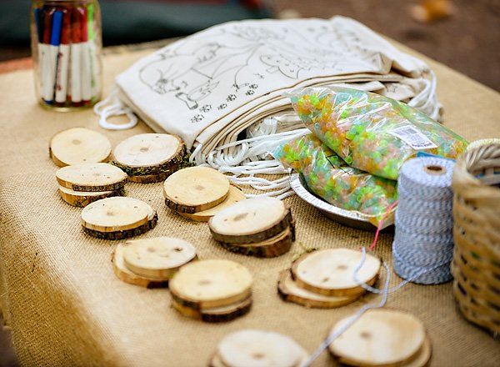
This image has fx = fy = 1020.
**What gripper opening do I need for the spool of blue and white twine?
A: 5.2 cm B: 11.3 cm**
A

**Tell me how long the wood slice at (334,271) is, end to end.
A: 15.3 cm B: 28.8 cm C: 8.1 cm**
C

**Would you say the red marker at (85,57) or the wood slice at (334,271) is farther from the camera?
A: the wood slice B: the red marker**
B

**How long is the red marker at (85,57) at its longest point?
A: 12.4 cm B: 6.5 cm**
A

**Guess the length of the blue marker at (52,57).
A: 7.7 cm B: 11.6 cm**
B

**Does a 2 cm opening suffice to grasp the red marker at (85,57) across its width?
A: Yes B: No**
A

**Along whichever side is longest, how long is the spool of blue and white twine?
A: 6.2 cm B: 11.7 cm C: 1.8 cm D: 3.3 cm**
B

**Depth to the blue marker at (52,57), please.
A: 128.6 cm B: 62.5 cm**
A

